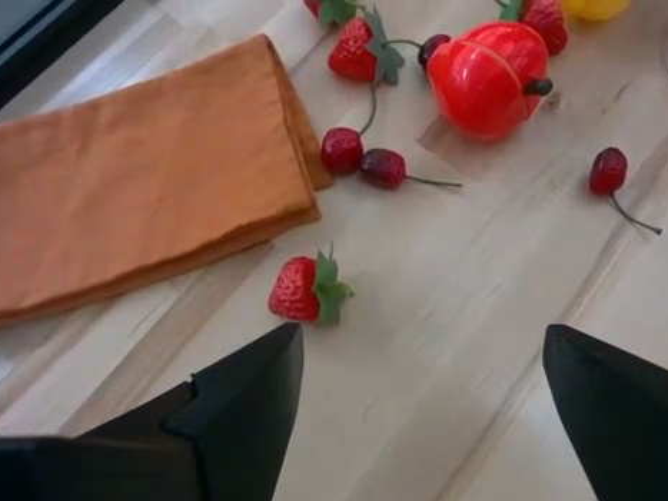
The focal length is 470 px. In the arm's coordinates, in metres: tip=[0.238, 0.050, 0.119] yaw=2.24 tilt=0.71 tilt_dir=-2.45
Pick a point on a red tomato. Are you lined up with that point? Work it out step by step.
Red tomato: pixel (489, 79)
Where the gripper would land if lowered straight down: (410, 391)
Error right in the picture ~ 0.040 m
Error up in the picture ~ 0.139 m
Picture right, in the arm's axes = (cos(yaw), sin(yaw)) = (cos(2.24), sin(2.24)) = (-0.620, 0.784)
Picture up, in the arm's axes = (-sin(yaw), cos(yaw)) = (-0.784, -0.620)
Move = error right * picture right + error up * picture up = 0.040 * (-0.620, 0.784) + 0.139 * (-0.784, -0.620) = (-0.134, -0.055) m
New position = tip + move = (0.238, 0.050) + (-0.134, -0.055) = (0.104, -0.005) m
Length of the move = sqrt((-0.134)**2 + (-0.055)**2) = 0.145 m
Lined up (within 0.02 m)? 0.145 >= 0.02, so no
